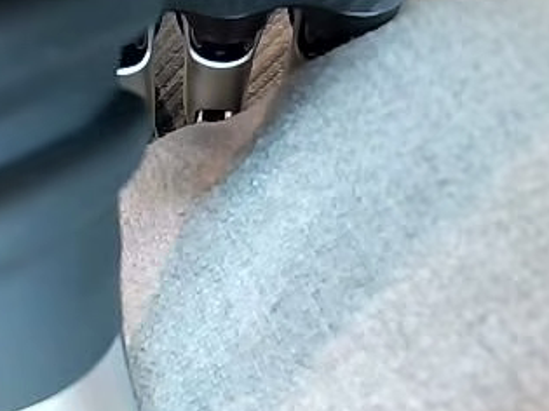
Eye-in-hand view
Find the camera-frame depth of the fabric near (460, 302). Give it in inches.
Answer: about 4.2 inches
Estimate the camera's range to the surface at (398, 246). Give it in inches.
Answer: about 4.3 inches
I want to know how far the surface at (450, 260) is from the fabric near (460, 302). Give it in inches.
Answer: about 0.3 inches
